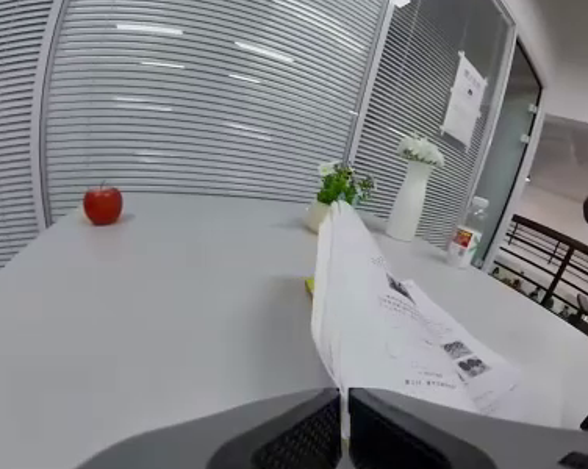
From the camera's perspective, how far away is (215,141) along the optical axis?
2.664ft

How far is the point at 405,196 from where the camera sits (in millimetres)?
656

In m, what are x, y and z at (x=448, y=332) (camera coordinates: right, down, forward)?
(0.191, 0.121, 0.237)

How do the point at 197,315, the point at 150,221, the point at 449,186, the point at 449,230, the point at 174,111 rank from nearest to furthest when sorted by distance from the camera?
the point at 197,315 → the point at 150,221 → the point at 174,111 → the point at 449,186 → the point at 449,230

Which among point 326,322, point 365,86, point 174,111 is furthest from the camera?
point 365,86

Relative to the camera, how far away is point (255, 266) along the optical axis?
371mm

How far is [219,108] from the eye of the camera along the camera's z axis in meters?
0.776

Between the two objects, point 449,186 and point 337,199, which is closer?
point 337,199

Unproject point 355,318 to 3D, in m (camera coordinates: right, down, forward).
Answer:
(0.036, 0.050, 0.131)

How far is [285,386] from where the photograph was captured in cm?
16.7

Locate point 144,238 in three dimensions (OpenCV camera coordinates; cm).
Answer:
(-27.5, 0.1, 41.8)

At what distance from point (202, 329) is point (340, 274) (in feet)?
0.511

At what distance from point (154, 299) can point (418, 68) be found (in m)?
1.367

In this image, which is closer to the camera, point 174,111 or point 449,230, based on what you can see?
point 174,111

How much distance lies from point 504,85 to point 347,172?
1.782 m

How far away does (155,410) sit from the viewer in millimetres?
134

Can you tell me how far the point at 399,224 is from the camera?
2.204ft

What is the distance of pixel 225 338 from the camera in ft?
0.703

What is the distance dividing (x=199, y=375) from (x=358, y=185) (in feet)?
1.710

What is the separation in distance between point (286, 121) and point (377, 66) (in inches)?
18.23

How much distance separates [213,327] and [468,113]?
1.704 meters

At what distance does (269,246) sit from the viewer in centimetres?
46.4

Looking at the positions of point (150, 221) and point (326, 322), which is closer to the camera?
point (326, 322)
